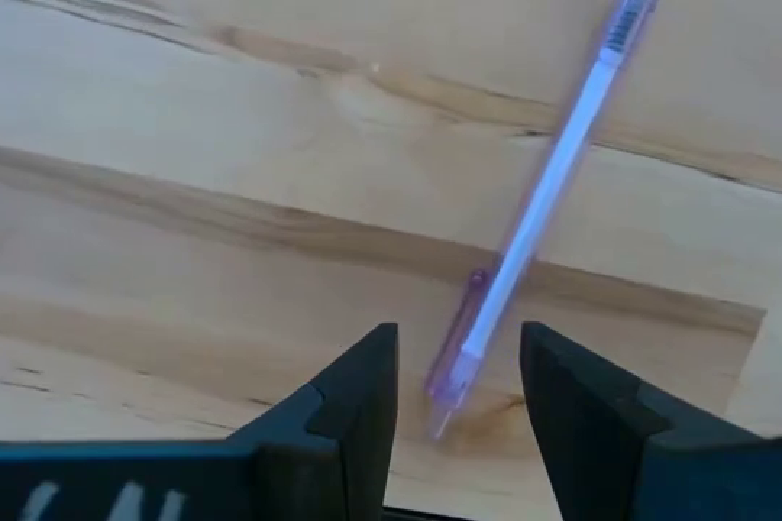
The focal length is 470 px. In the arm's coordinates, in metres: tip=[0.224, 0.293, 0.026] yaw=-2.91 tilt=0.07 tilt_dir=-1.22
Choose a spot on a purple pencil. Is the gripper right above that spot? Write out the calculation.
Purple pencil: pixel (529, 230)
Where the gripper would land: (456, 289)
Gap right in the image ≈ 0.021 m
Gap up in the image ≈ 0.019 m
Image right, in the arm's axes = (cos(yaw), sin(yaw)) = (cos(-2.91), sin(-2.91)) = (-0.973, -0.230)
Image up, in the arm's axes = (-sin(yaw), cos(yaw)) = (0.230, -0.973)
Move = gap right × image right + gap up × image up = 0.021 × (-0.973, -0.230) + 0.019 × (0.230, -0.973) = (-0.016, -0.023) m
New position = tip + move = (0.224, 0.293) + (-0.016, -0.023) = (0.208, 0.270) m
Length of the move = √((-0.016)² + (-0.023)²) = 0.028 m
Lined up (within 0.02 m)? 0.028 ≥ 0.02, so no
